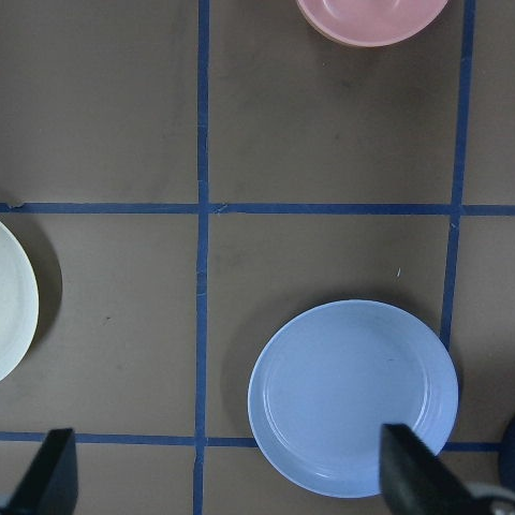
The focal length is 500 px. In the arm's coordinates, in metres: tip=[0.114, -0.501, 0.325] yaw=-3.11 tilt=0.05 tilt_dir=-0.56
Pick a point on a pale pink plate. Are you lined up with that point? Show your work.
Pale pink plate: at (351, 21)
Where the gripper would land: (215, 287)
Offset right in the image: about 0.127 m
Offset up in the image: about 0.240 m
Image right, in the arm's axes = (cos(yaw), sin(yaw)) = (cos(-3.11), sin(-3.11)) = (-1.000, -0.032)
Image up, in the arm's axes = (-sin(yaw), cos(yaw)) = (0.032, -1.000)
Move = offset right * image right + offset up * image up = 0.127 * (-1.000, -0.032) + 0.240 * (0.032, -1.000) = (-0.119, -0.244) m
Target = tip + move = (0.114, -0.501) + (-0.119, -0.244) = (-0.005, -0.745) m
Distance to move = sqrt((-0.119)^2 + (-0.244)^2) = 0.271 m
Lined up (within 0.02 m)? 0.271 >= 0.02, so no
